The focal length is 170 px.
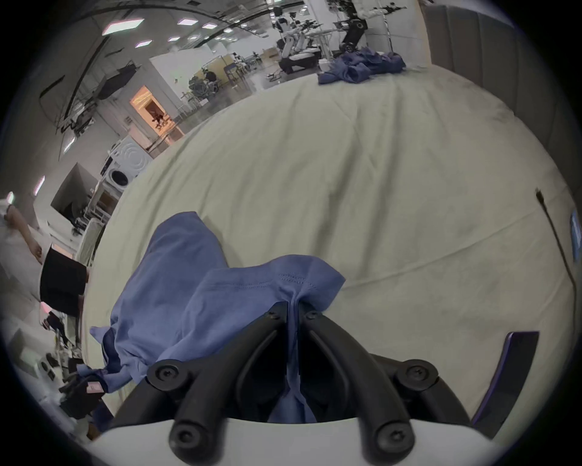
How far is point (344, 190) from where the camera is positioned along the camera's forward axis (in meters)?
0.17

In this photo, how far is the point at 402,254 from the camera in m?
0.12

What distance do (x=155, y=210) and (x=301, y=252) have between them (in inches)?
14.77

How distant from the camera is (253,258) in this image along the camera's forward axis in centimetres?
16.6

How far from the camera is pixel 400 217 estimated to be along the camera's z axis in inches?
5.29

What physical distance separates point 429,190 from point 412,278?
0.09 m

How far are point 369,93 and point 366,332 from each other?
0.42 metres

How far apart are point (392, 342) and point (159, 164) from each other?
874mm

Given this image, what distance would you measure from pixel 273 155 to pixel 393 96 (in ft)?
0.92

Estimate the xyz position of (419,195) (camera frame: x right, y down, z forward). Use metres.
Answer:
(0.125, -0.037, 0.136)

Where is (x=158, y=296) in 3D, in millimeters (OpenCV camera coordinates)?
(-146, 69, 145)

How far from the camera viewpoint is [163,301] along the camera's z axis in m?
0.14

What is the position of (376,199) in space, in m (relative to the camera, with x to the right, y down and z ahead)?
(0.082, -0.033, 0.151)

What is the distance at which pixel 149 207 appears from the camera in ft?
1.17

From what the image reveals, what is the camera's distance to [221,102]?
10.333 feet

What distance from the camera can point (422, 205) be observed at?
131 mm

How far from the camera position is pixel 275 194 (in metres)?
0.20

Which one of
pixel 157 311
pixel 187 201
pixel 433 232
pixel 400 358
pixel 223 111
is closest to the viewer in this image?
pixel 400 358

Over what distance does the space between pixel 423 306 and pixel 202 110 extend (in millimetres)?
5575

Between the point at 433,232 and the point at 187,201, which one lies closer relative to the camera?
the point at 433,232

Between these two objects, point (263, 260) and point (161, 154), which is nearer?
point (263, 260)

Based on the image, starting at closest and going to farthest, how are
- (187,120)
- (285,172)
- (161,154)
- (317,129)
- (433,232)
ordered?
(433,232), (285,172), (317,129), (161,154), (187,120)

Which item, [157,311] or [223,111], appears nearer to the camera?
[157,311]
